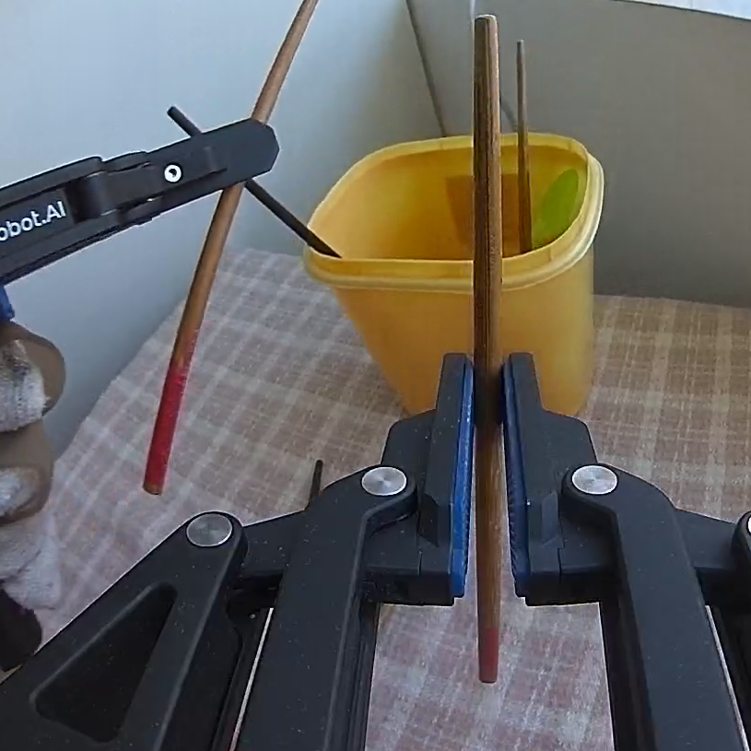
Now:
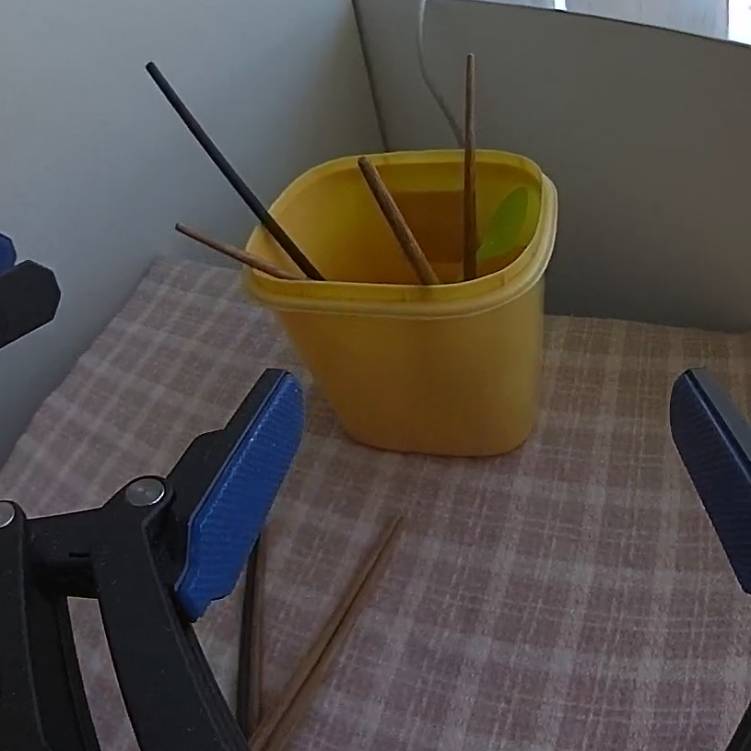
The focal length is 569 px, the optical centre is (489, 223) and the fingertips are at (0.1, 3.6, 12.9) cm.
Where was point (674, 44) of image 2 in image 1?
[716, 24]
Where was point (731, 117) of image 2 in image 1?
out of view
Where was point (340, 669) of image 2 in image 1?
[387, 635]
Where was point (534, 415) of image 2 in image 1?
[585, 390]
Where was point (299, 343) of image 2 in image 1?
[358, 323]
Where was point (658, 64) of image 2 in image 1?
[703, 46]
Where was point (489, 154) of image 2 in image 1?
[540, 137]
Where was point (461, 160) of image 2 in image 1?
[515, 144]
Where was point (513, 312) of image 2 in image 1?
[561, 287]
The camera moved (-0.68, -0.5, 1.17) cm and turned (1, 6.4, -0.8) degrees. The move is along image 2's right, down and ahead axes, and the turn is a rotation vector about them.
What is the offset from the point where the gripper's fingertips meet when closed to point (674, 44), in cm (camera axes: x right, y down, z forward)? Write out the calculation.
In image 1: (716, 24)
Lens distortion: too large to triangulate
Estimated depth ~ 32.0 cm
Right of the camera ~ 11.2 cm
Down from the camera ~ -10.9 cm
Offset = (right, down, depth) - fingertips = (11.2, -10.9, 32.0) - (0.1, 3.6, 12.9) = (11.1, -14.5, 19.1) cm
Between the fingers? no
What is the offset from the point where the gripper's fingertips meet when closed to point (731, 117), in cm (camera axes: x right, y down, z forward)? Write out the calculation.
In image 1: out of view, so can't triangulate
Estimated depth ~ 31.4 cm
Right of the camera ~ 14.5 cm
Down from the camera ~ -6.4 cm
Offset = (right, down, depth) - fingertips = (14.5, -6.4, 31.4) - (0.1, 3.6, 12.9) = (14.4, -10.0, 18.5) cm
Between the fingers? no
